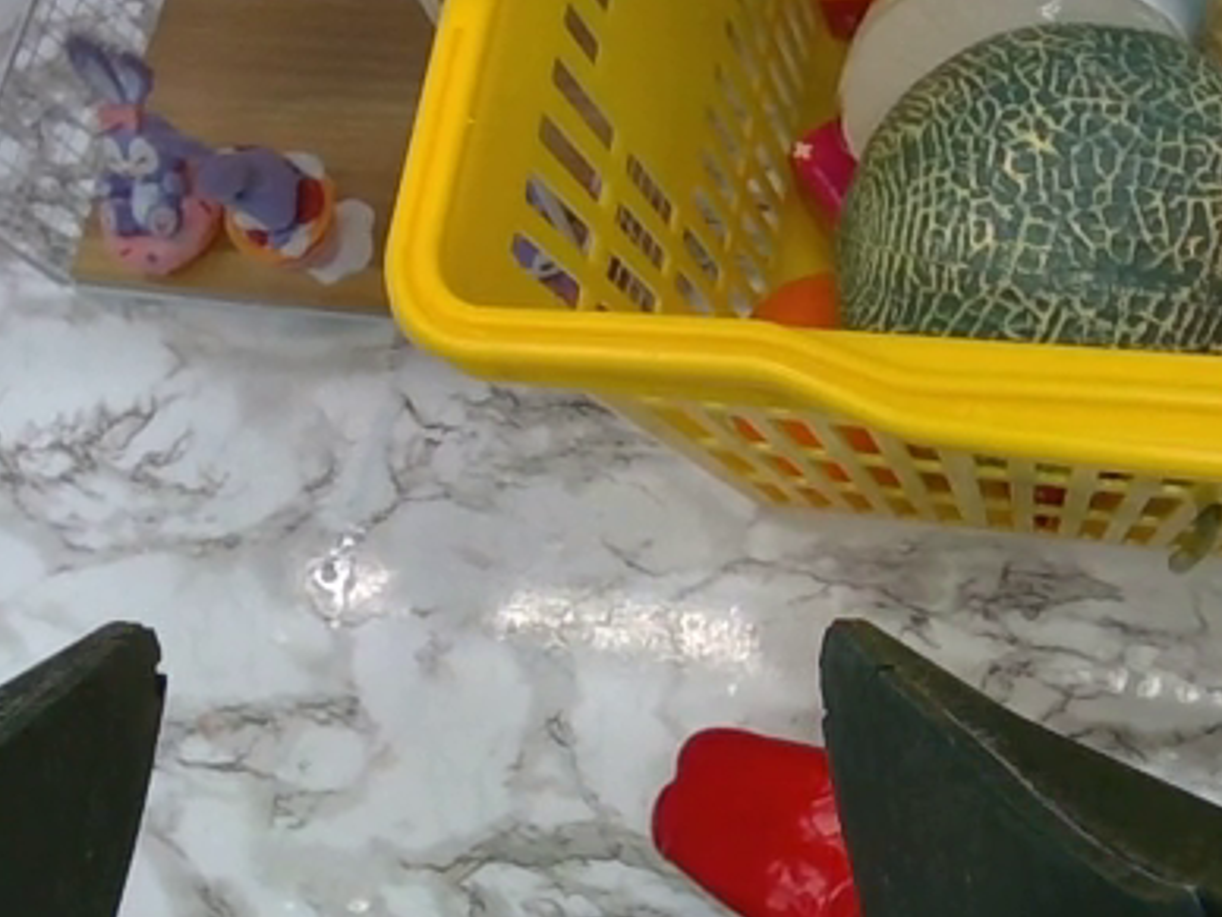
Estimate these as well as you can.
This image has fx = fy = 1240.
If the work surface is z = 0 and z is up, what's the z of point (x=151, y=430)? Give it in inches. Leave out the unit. 0
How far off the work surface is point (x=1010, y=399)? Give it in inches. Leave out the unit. 9
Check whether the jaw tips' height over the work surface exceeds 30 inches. no
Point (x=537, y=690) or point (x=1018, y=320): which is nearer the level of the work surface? point (x=537, y=690)
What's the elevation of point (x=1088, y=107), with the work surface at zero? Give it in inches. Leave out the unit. 7
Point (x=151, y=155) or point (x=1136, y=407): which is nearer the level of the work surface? point (x=151, y=155)
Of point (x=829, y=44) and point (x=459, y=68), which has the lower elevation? point (x=829, y=44)
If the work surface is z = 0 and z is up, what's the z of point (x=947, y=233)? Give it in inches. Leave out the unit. 7
